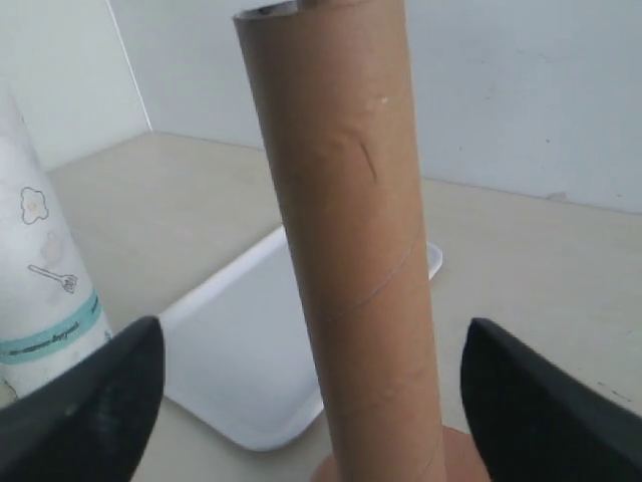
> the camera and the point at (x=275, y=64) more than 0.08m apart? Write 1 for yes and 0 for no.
1
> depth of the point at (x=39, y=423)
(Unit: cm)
The distance from the camera to the point at (x=39, y=423) is 7.2cm.
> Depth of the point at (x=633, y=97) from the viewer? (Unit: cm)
The point at (x=633, y=97) is at a depth of 45.1cm.
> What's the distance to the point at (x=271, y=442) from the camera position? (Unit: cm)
The estimated depth of the point at (x=271, y=442) from the camera is 32.1cm.
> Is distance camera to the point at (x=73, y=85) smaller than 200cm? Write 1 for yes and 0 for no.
1
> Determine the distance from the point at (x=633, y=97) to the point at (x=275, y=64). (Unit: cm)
The actual distance between the point at (x=633, y=97) and the point at (x=275, y=64) is close to 44.1cm.
